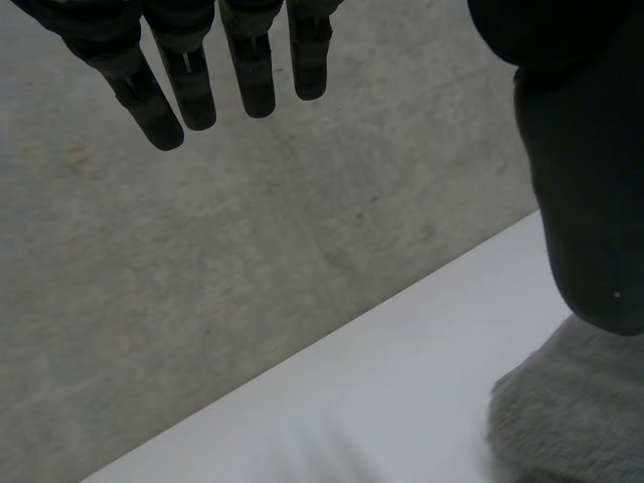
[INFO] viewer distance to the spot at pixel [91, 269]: 557 mm.
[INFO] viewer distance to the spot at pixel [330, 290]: 665 mm.
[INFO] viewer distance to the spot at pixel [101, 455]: 558 mm.
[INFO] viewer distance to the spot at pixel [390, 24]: 700 mm.
